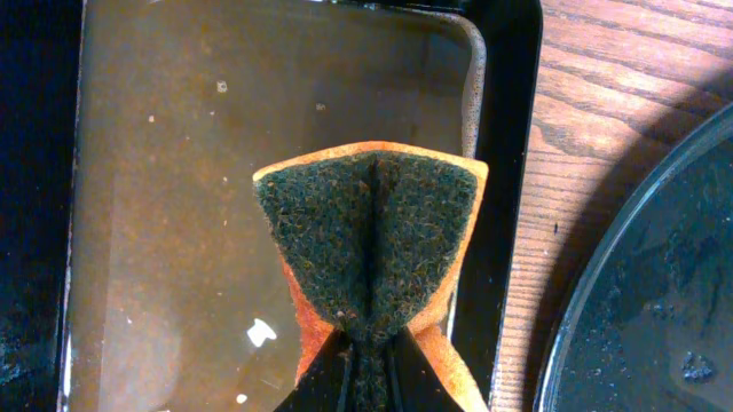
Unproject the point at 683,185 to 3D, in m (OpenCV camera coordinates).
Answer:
(0.147, -0.010, 0.172)

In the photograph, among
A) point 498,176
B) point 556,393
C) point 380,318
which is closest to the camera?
point 380,318

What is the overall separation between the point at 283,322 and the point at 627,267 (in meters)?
0.16

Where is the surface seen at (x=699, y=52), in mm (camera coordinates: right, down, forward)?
(157, -74, 175)

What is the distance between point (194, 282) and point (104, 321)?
43 mm

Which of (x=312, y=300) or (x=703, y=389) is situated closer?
(x=312, y=300)

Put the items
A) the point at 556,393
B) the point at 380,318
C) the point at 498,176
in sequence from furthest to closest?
the point at 556,393, the point at 498,176, the point at 380,318

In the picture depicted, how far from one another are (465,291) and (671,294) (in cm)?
10.4

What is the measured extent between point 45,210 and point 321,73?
123mm

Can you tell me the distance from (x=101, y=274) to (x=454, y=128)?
16.8 centimetres

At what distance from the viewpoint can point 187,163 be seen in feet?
0.53

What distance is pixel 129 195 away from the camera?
160 mm

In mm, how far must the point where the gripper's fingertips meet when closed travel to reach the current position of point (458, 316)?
87

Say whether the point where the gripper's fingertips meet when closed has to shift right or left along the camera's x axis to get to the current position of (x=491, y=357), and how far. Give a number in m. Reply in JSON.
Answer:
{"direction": "right", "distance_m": 0.047}

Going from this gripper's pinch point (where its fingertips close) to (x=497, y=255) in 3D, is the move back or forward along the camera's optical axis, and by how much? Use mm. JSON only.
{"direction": "forward", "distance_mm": 48}

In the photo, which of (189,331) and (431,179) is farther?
(189,331)

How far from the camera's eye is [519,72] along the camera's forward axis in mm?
140

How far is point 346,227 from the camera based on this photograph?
90mm

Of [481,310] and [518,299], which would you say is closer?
[481,310]

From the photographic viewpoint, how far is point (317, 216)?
0.295 feet

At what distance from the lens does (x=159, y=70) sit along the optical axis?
0.16 metres

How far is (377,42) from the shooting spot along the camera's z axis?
0.528 ft

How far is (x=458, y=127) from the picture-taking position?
16.6cm

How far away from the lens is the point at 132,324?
16.5 centimetres

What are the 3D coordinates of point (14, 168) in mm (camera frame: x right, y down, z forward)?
(-127, -14, 132)

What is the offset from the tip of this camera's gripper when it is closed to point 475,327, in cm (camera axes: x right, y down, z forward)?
(4.5, 1.7, 5.9)

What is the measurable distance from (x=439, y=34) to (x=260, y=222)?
0.11 m
